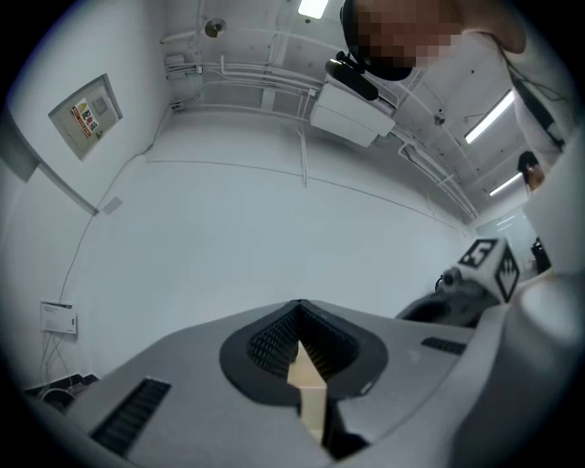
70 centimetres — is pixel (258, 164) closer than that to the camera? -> no
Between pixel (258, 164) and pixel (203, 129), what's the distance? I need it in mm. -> 901 millimetres
